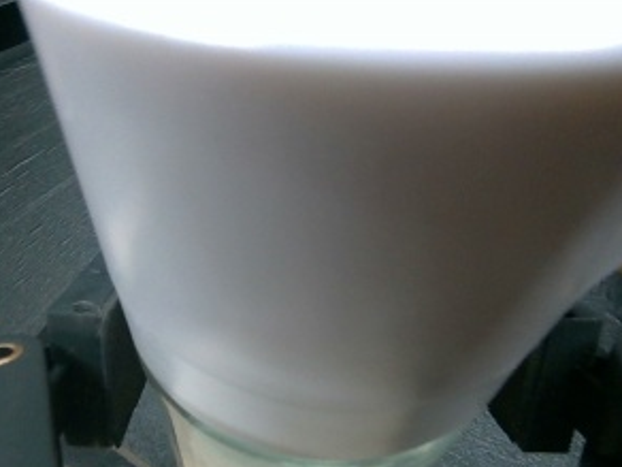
Input: I'm trying to tell which is farther from the camera, the point at (120, 372) or the point at (24, 327).
Output: the point at (24, 327)
Input: How far from the camera would you say the point at (103, 363) is?
Output: about 69 mm
Input: What distance separates the point at (120, 372) from the point at (84, 414)?
Output: about 8 mm
Input: How far is the point at (84, 414) from me, looking through this camera?
Output: about 71 mm
Input: I want to know how far the point at (578, 399) is from the camera.
Output: about 77 mm
Input: Need to know the nearer one: the point at (352, 133) or the point at (567, 427).
Output: the point at (352, 133)
